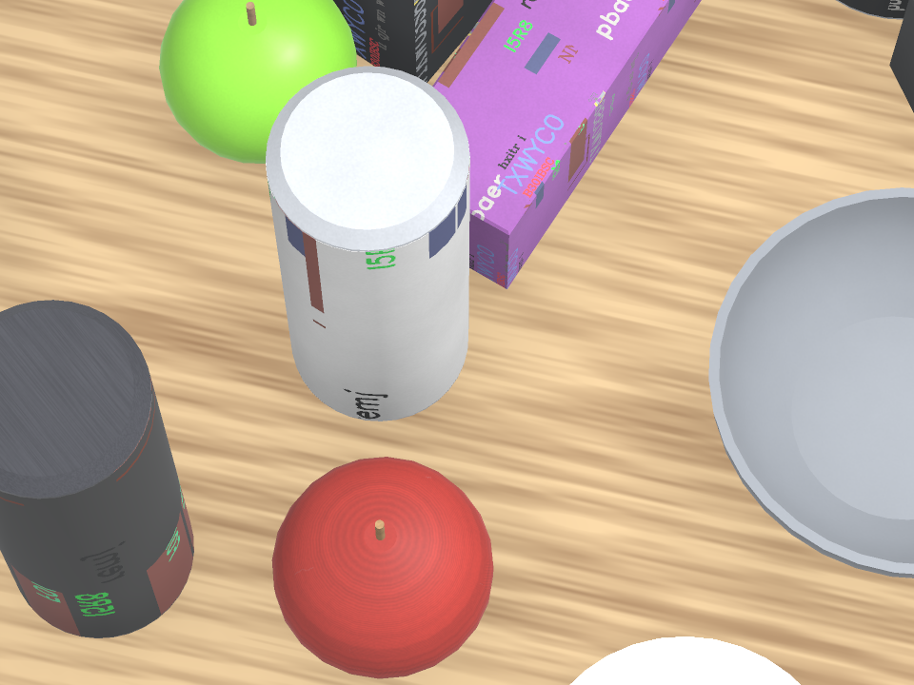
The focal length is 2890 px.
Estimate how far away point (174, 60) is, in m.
0.856
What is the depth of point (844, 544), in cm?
82.7
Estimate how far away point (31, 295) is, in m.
0.875
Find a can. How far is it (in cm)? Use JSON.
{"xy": [372, 239], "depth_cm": 73.8}
